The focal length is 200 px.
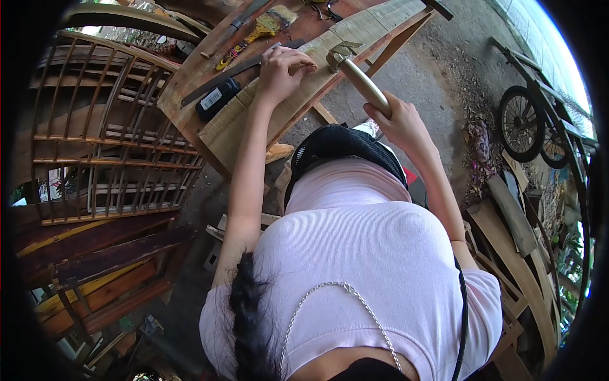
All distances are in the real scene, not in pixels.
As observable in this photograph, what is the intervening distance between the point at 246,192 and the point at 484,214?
183.3cm

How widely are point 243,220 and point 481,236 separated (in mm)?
1737

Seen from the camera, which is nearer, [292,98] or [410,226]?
[410,226]

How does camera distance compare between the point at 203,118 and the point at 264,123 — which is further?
the point at 203,118

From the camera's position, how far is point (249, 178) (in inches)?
12.95

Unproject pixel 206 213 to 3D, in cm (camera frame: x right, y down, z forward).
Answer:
(-79.3, 15.6, 137.2)

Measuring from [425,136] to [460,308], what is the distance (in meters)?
0.235

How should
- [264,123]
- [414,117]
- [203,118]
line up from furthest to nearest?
[203,118], [264,123], [414,117]

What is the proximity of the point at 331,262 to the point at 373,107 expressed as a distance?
24.5 cm

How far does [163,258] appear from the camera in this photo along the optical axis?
4.768 ft

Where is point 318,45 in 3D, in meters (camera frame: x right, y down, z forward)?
(0.021, -0.285, 0.295)

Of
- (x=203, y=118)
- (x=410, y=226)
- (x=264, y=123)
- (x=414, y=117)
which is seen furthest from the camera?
(x=203, y=118)

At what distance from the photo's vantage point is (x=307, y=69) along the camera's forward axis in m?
0.294

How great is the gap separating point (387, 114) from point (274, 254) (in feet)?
0.847

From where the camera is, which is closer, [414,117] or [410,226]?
[410,226]

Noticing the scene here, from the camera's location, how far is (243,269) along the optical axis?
0.193 metres

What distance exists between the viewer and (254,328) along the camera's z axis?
13.2 cm

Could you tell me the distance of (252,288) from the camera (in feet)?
0.541

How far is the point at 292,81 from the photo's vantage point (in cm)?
28.6

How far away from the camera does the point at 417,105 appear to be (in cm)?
110.8

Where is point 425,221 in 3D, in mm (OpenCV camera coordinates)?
(119, 28, 169)

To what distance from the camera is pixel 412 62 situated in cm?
103.0

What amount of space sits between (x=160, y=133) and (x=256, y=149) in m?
0.915
